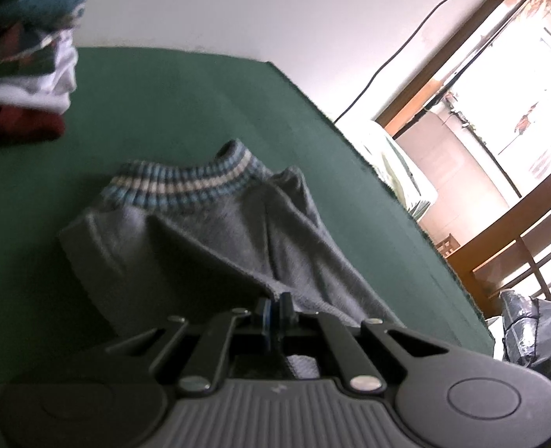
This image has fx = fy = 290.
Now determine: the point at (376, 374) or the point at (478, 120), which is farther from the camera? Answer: point at (478, 120)
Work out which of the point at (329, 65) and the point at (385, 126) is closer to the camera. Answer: point at (329, 65)
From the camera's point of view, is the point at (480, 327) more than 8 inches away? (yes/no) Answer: yes
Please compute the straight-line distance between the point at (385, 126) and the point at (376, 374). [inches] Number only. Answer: 58.1
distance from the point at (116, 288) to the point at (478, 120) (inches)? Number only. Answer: 98.7
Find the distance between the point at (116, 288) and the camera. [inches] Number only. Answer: 6.0
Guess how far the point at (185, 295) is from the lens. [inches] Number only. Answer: 6.3
